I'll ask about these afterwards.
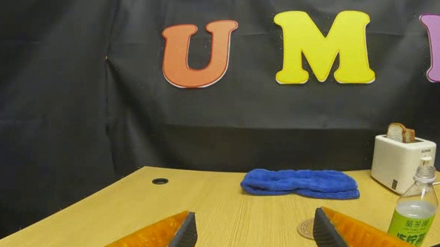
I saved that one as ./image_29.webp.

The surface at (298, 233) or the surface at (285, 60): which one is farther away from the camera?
surface at (285, 60)

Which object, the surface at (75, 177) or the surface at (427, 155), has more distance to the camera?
surface at (75, 177)

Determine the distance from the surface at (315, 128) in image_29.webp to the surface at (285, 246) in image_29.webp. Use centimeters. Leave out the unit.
46.5

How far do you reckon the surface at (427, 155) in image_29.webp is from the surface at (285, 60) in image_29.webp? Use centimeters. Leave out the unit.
56.1

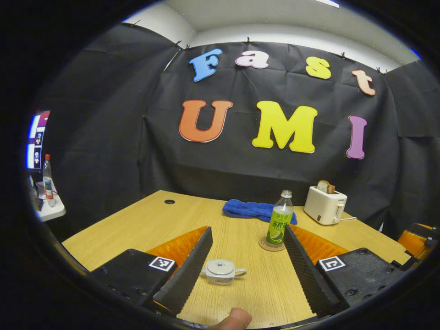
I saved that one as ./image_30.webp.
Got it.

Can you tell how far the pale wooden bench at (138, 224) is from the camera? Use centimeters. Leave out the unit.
42.4

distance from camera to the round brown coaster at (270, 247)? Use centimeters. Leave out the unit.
35.8

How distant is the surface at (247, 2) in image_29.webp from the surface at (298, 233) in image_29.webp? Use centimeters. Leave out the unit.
88.0

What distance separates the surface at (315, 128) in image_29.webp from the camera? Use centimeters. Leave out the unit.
71.2

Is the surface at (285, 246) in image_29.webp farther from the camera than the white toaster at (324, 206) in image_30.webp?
nope

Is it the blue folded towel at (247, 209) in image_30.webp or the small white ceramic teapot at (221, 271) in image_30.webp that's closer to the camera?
small white ceramic teapot

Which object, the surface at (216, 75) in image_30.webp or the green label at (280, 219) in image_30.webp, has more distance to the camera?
surface at (216, 75) in image_30.webp

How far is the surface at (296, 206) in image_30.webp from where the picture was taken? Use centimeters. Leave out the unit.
69.2

